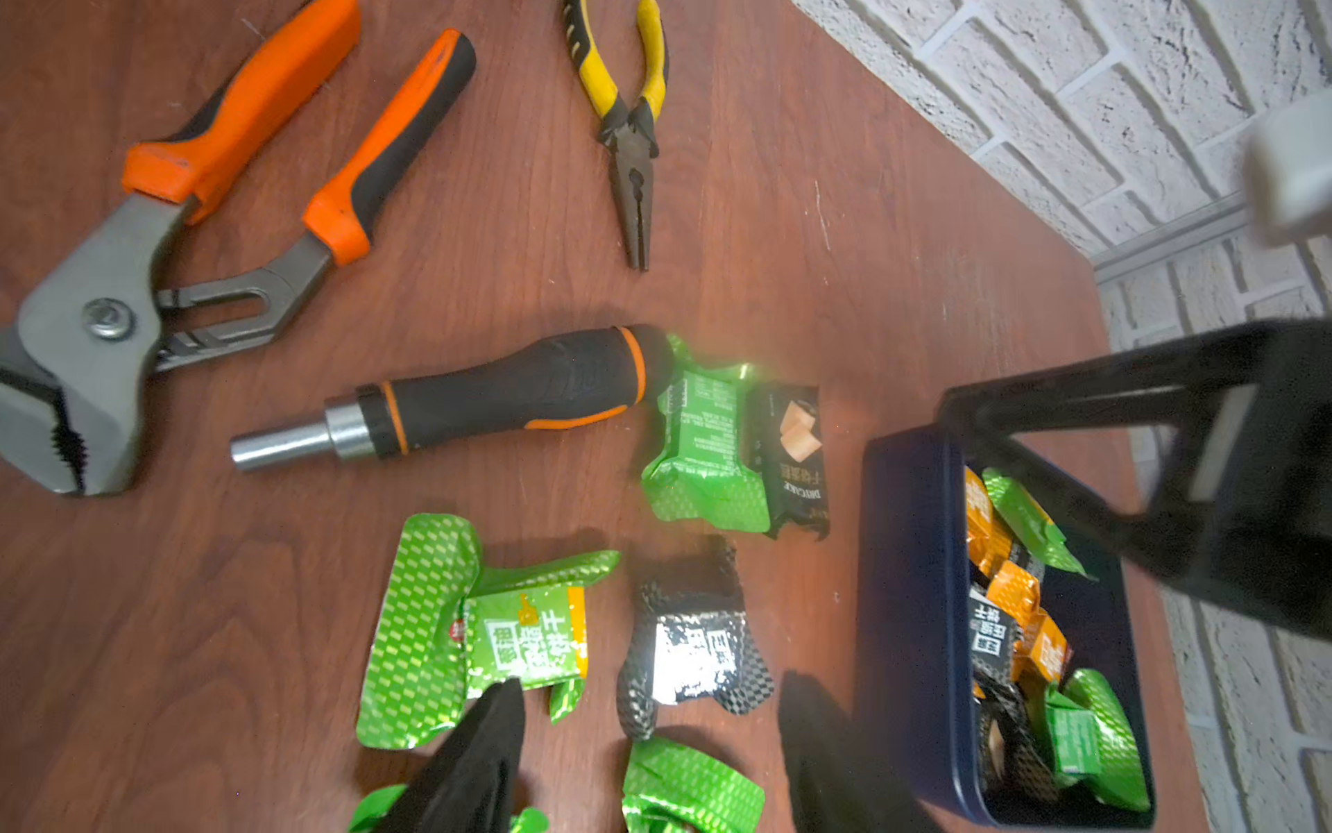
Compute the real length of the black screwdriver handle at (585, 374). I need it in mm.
115 mm
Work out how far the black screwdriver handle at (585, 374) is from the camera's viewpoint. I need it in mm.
177 mm
